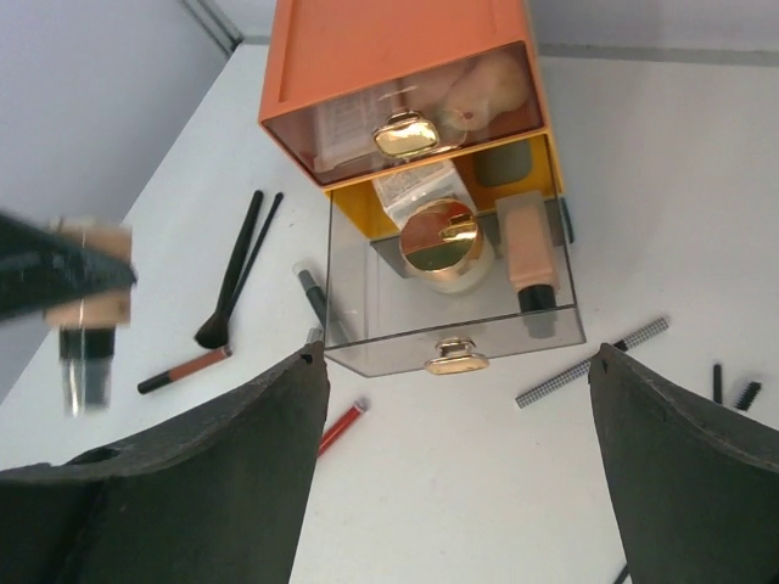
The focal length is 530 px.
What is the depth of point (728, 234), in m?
0.42
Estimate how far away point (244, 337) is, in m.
0.53
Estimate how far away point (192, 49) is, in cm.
75.8
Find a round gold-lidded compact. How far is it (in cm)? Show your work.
Location: (447, 250)
Edge pixels: (422, 206), (466, 291)
Apparent size = √((466 − 422)² + (291 − 206)²) = 96 px
Real size ≈ 6.8 cm
Depth = focal length × real size / apparent size = 530 × 6.8 / 96 = 37.5 cm
